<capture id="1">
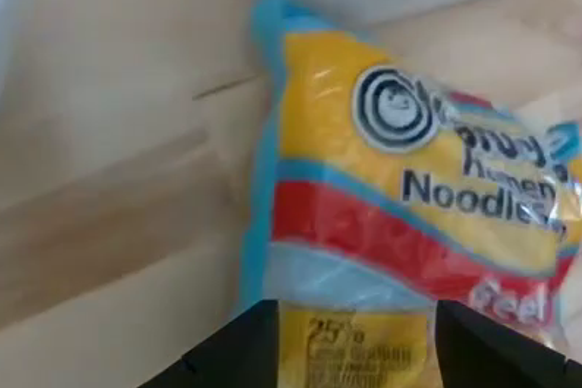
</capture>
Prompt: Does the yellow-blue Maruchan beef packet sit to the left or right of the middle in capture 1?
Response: right

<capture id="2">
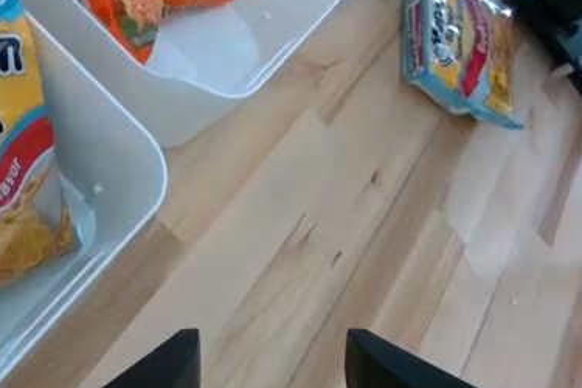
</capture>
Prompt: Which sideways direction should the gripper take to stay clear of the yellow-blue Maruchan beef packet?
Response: left

